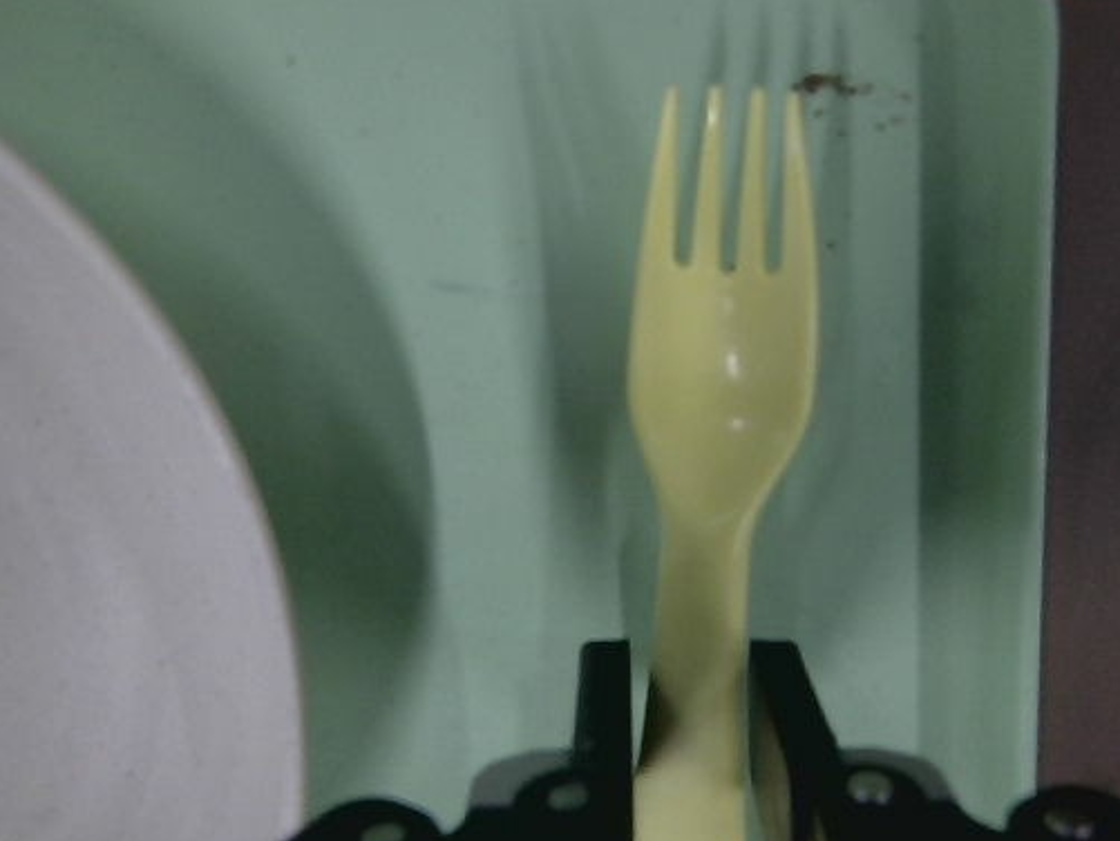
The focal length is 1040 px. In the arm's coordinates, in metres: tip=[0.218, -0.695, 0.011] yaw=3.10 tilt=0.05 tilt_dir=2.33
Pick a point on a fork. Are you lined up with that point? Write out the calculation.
Fork: at (725, 323)
Where the gripper would land: (690, 710)
Gap right in the picture ≈ 0.004 m
Gap up in the picture ≈ 0.061 m
Picture right, in the arm's axes = (cos(yaw), sin(yaw)) = (cos(3.10), sin(3.10)) = (-0.999, 0.042)
Picture up, in the arm's axes = (-sin(yaw), cos(yaw)) = (-0.042, -0.999)
Move = gap right × picture right + gap up × picture up = 0.004 × (-0.999, 0.042) + 0.061 × (-0.042, -0.999) = (-0.007, -0.061) m
Target = tip + move = (0.218, -0.695) + (-0.007, -0.061) = (0.211, -0.756) m
Length of the move = √((-0.007)² + (-0.061)²) = 0.061 m
Lined up (within 0.02 m)? 0.061 ≥ 0.02, so no
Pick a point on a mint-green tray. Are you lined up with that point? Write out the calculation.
Mint-green tray: at (343, 63)
Where the gripper would land: (690, 710)
Gap right in the picture ≈ -0.048 m
Gap up in the picture ≈ 0.098 m
Picture right, in the arm's axes = (cos(yaw), sin(yaw)) = (cos(3.10), sin(3.10)) = (-0.999, 0.042)
Picture up, in the arm's axes = (-sin(yaw), cos(yaw)) = (-0.042, -0.999)
Move = gap right × picture right + gap up × picture up = -0.048 × (-0.999, 0.042) + 0.098 × (-0.042, -0.999) = (0.044, -0.100) m
Target = tip + move = (0.218, -0.695) + (0.044, -0.100) = (0.262, -0.795) m
Length of the move = √(0.044² + (-0.100)²) = 0.109 m
Lined up (within 0.02 m)? 0.109 ≥ 0.02, so no
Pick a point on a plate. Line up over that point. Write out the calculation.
Plate: at (99, 712)
Where the gripper would land: (690, 710)
Gap right in the picture ≈ -0.093 m
Gap up in the picture ≈ 0.000 m
Picture right, in the arm's axes = (cos(yaw), sin(yaw)) = (cos(3.10), sin(3.10)) = (-0.999, 0.042)
Picture up, in the arm's axes = (-sin(yaw), cos(yaw)) = (-0.042, -0.999)
Move = gap right × picture right + gap up × picture up = -0.093 × (-0.999, 0.042) + 0.000 × (-0.042, -0.999) = (0.093, -0.004) m
Target = tip + move = (0.218, -0.695) + (0.093, -0.004) = (0.311, -0.699) m
Length of the move = √(0.093² + (-0.004)²) = 0.093 m
Lined up to begin with (within 0.02 m)? 0.093 ≥ 0.02, so no
